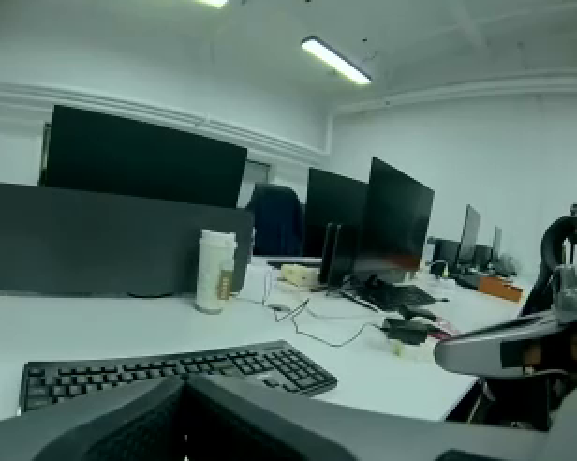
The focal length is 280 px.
Input: Which sits further from the lens, the point at [325, 57] or the keyboard at [173, 366]?
Output: the point at [325, 57]
Input: i need the depth for the point at [62, 390]
Output: 0.22 m
Input: Report the depth value at the point at [360, 25].
Output: 3.34 m
Input: Can you tell how far the point at [407, 321] is from the camera?
Output: 0.67 m
Input: Which would the camera see as farther away: the point at [0, 186] or the point at [263, 240]?
Output: the point at [263, 240]
